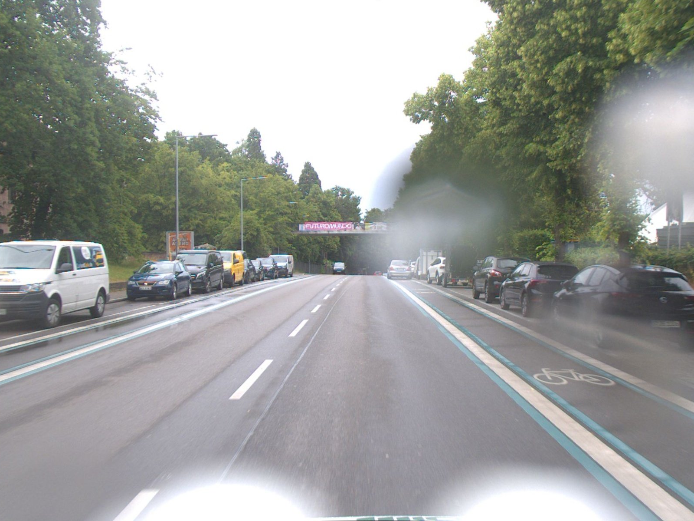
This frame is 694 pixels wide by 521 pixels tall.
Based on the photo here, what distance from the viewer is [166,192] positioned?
80627mm

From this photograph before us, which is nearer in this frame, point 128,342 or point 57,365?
point 57,365

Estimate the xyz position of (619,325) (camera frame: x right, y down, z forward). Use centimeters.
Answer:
(472, 107, 1198)

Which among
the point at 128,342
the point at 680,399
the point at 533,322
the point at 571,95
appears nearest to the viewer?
the point at 680,399

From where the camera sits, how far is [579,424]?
6509mm

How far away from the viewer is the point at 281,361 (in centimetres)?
1031

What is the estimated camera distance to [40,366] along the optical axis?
10.5m

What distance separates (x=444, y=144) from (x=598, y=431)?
29.6m

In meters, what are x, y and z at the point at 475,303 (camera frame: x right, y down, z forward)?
(4.22, 1.34, 22.79)

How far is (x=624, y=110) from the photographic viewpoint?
64.5 ft

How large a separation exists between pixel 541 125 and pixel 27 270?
19.0 m

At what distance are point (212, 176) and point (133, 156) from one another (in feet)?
112

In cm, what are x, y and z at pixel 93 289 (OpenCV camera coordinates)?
(-665, 74, 1872)

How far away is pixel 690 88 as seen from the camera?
59.9 feet

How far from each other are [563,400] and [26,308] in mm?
12424

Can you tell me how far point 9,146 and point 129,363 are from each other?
31403 mm

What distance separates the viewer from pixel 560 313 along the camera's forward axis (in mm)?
15086

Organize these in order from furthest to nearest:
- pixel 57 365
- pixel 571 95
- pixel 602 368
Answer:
pixel 571 95 > pixel 57 365 > pixel 602 368

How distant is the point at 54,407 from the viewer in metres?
7.51

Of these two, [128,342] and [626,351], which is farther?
[128,342]

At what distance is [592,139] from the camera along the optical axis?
19.8 metres

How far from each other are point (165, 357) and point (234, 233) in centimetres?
6500
